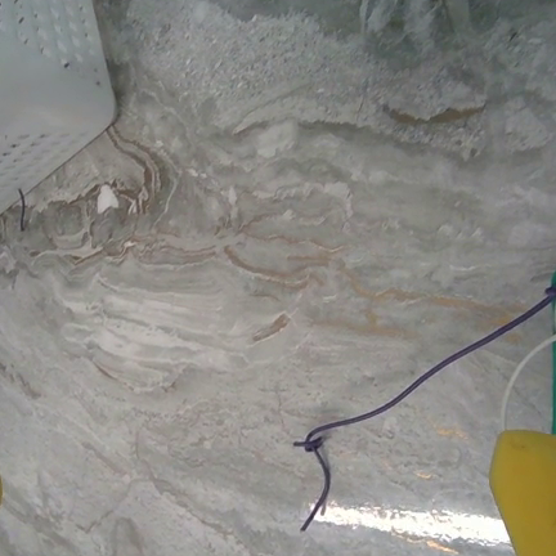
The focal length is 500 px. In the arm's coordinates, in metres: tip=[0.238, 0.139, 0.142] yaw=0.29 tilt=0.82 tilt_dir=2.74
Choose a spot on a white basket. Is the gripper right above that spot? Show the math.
White basket: at (18, 34)
Spot straight below the gripper: (458, 369)
Offset right in the image ≈ -0.168 m
Offset up in the image ≈ 0.157 m
Image right, in the arm's axes = (cos(yaw), sin(yaw)) = (cos(0.29), sin(0.29)) = (0.958, 0.286)
Image up, in the arm's axes = (-sin(yaw), cos(yaw)) = (-0.286, 0.958)
Move = offset right × image right + offset up × image up = -0.168 × (0.958, 0.286) + 0.157 × (-0.286, 0.958) = (-0.206, 0.102) m
Goal = tip + move = (0.238, 0.139) + (-0.206, 0.102) = (0.032, 0.241) m
Distance to move = √((-0.206)² + 0.102²) = 0.230 m
Lined up (within 0.02 m)? 0.230 ≥ 0.02, so no
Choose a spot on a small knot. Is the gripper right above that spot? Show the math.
Small knot: at (312, 443)
Spot straight below the gripper: (458, 369)
Offset right in the image ≈ -0.065 m
Offset up in the image ≈ -0.039 m
Image right, in the arm's axes = (cos(yaw), sin(yaw)) = (cos(0.29), sin(0.29)) = (0.958, 0.286)
Image up, in the arm's axes = (-sin(yaw), cos(yaw)) = (-0.286, 0.958)
Move = offset right × image right + offset up × image up = -0.065 × (0.958, 0.286) + (-0.039) × (-0.286, 0.958) = (-0.051, -0.056) m
Goal = tip + move = (0.238, 0.139) + (-0.051, -0.056) = (0.187, 0.083) m
Distance to move = √((-0.051)² + (-0.056)²) = 0.076 m
Lined up (within 0.02 m)? 0.076 ≥ 0.02, so no
